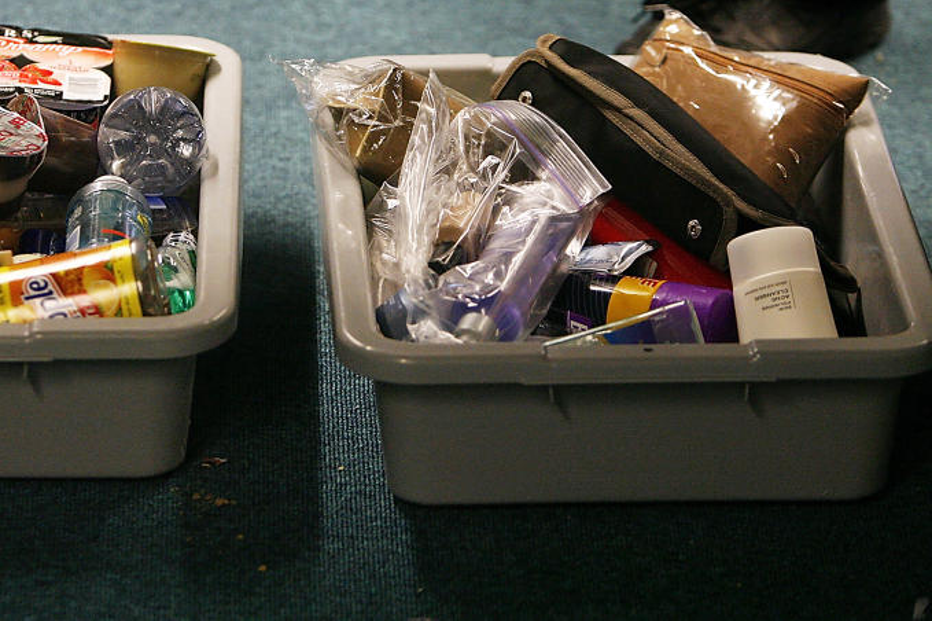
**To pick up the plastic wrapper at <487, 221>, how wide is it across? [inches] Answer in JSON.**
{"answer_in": 6.6}

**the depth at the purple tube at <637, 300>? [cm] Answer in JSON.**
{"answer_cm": 136.6}

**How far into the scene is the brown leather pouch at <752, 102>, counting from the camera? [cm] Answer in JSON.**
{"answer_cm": 148.2}

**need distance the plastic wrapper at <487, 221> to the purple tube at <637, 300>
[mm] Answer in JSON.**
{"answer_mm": 128}

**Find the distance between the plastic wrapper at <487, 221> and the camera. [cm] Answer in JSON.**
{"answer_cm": 144.1}

